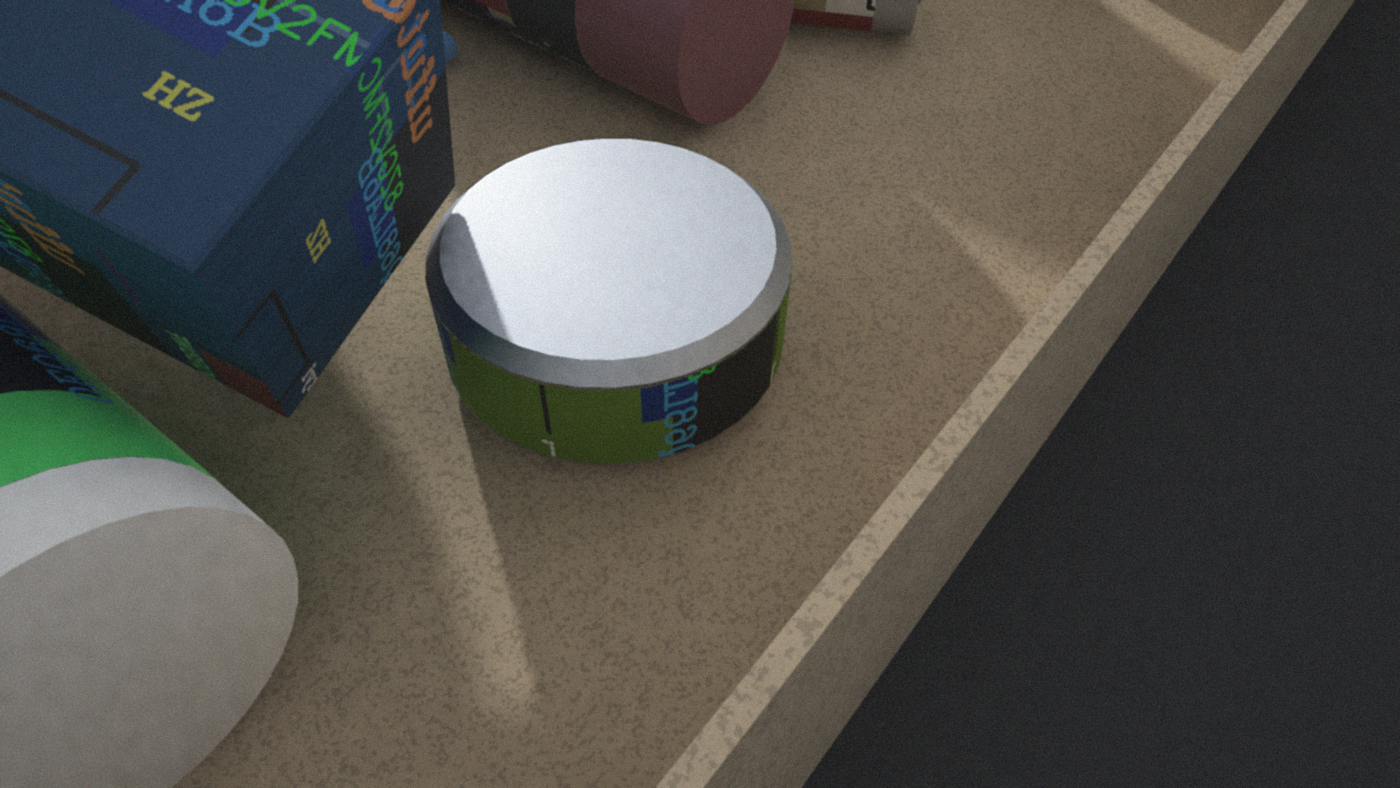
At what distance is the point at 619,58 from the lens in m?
0.293

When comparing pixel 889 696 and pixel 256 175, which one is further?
pixel 889 696

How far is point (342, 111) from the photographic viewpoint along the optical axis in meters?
0.160

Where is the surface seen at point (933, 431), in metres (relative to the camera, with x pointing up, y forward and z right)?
(-0.009, 0.234, 0.056)

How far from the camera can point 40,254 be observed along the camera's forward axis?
17.8 centimetres

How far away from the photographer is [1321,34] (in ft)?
1.061

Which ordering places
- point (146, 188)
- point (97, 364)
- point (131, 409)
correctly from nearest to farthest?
point (146, 188) < point (131, 409) < point (97, 364)

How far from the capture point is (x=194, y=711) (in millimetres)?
171

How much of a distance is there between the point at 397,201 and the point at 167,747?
11.1 cm

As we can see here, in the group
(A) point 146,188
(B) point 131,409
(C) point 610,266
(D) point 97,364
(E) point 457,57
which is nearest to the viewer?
(A) point 146,188

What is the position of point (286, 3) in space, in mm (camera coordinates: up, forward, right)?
(64, 159, -68)

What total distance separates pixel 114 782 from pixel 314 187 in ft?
0.346

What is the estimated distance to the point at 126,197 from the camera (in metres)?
0.143

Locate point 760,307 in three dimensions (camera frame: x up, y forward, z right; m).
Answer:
(0.019, 0.213, 0.013)

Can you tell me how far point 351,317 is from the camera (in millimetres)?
211

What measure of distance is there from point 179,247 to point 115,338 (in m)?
0.130

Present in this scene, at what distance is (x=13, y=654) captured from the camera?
0.443 feet

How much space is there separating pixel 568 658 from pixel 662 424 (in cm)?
5.3

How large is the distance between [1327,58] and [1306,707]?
0.874ft

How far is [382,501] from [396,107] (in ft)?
0.286

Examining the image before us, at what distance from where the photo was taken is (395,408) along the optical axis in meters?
0.235

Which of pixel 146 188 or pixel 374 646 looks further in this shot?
pixel 374 646
